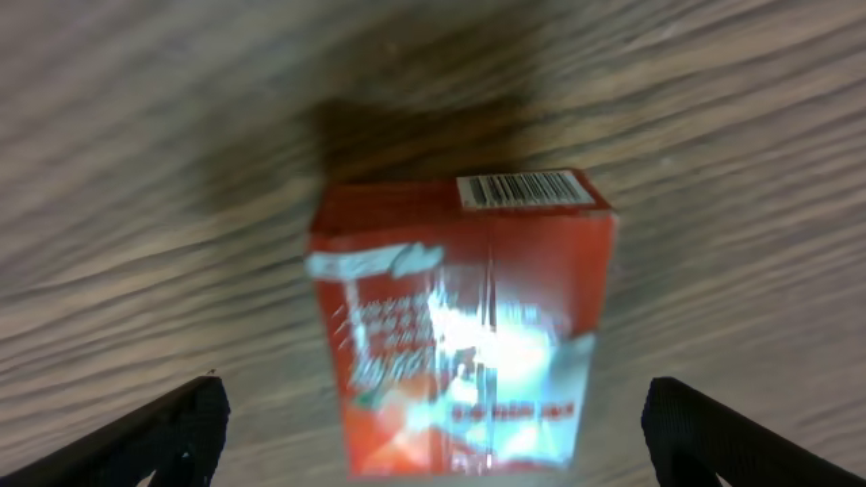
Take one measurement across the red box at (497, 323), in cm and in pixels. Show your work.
True size: about 6.6 cm
Edges: (328, 335), (598, 316)
Size in pixels = sqrt((598 - 328)^2 + (335 - 316)^2) = 271 px
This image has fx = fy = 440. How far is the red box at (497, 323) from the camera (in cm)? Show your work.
Distance = focal length * true size / size in pixels = 440 * 6.6 / 271 = 10.7 cm
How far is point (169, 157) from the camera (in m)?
0.118
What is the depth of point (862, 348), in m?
0.162
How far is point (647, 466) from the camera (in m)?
0.189
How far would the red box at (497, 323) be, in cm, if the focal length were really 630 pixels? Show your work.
Distance = focal length * true size / size in pixels = 630 * 6.6 / 271 = 15.3 cm
